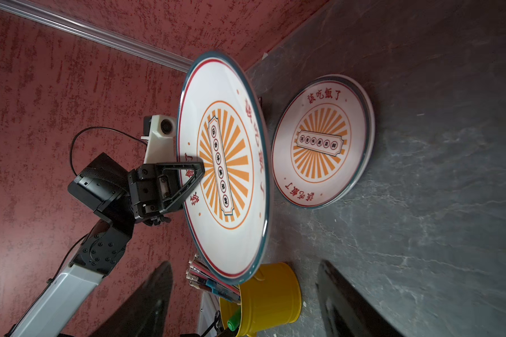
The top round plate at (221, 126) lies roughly 135 millimetres from the fingertips.
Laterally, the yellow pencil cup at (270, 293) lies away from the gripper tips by 48 millimetres right.
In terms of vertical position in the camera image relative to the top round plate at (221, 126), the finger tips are further down.
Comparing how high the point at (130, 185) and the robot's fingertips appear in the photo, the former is higher.
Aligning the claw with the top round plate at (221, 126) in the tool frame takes 18 millimetres left and 33 millimetres up.
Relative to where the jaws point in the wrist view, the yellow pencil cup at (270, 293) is 218 millimetres down.
